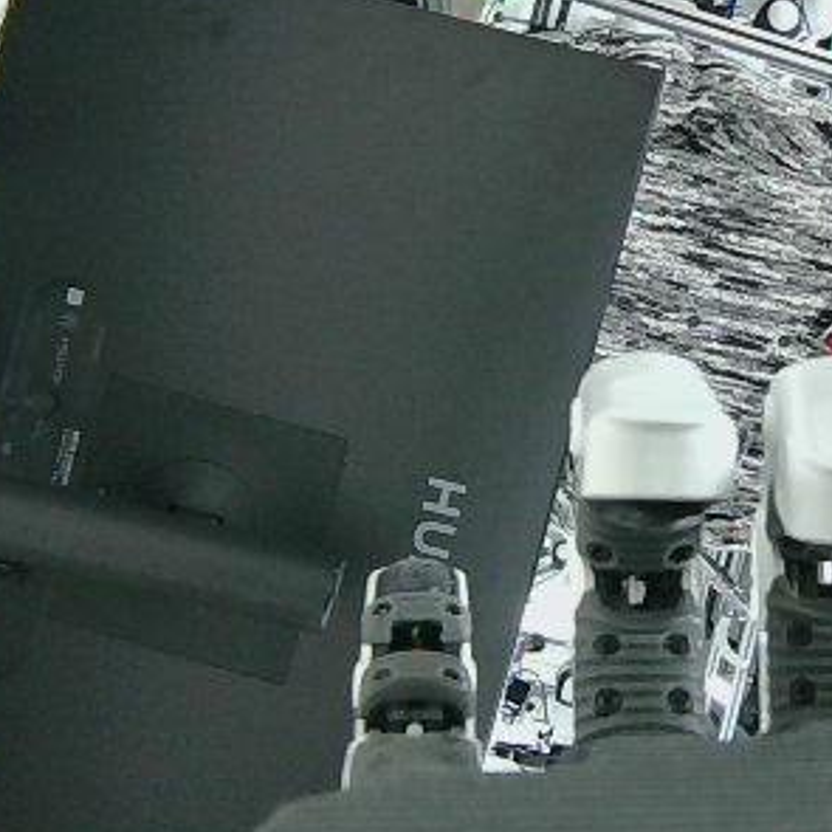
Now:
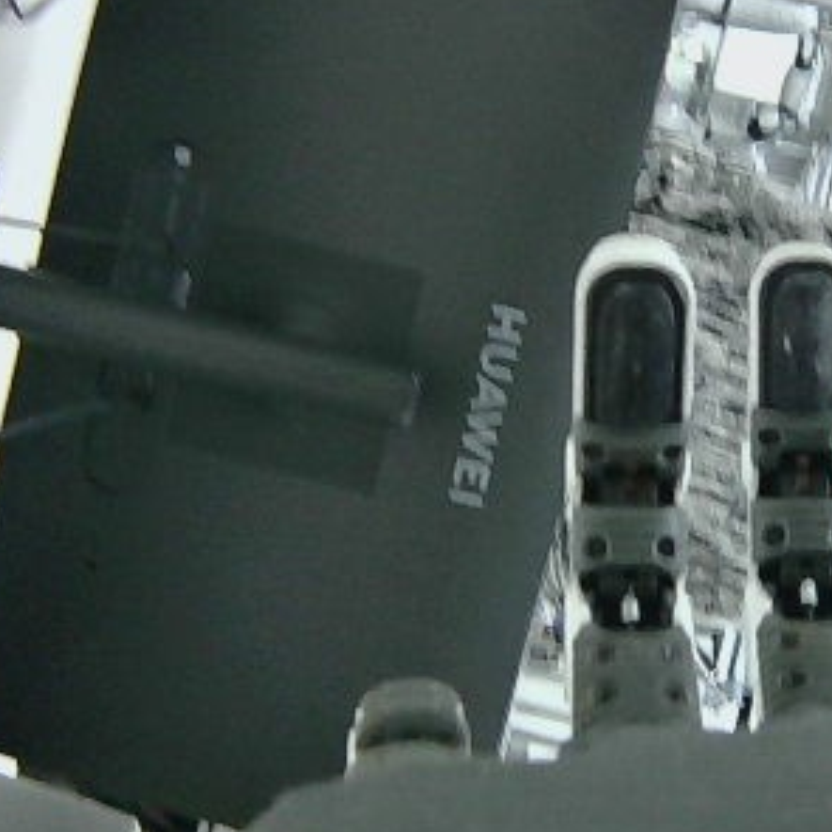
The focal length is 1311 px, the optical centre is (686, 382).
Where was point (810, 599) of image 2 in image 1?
moved
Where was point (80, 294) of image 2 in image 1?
out of view
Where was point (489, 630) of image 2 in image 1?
out of view
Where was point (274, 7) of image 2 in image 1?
[185, 131]
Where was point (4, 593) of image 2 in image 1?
out of view
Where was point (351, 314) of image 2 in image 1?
[265, 483]
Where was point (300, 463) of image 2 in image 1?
[203, 652]
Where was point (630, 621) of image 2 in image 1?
moved
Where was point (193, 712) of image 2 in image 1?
out of view
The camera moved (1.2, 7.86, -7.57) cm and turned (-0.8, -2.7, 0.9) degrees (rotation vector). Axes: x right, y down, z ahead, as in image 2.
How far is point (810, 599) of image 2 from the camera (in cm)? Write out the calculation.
In image 1: it moved, so can't triangulate
Estimated depth ≈ 20.9 cm
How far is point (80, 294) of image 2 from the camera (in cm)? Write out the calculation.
In image 1: out of view, so can't triangulate
Estimated depth ≈ 62.1 cm
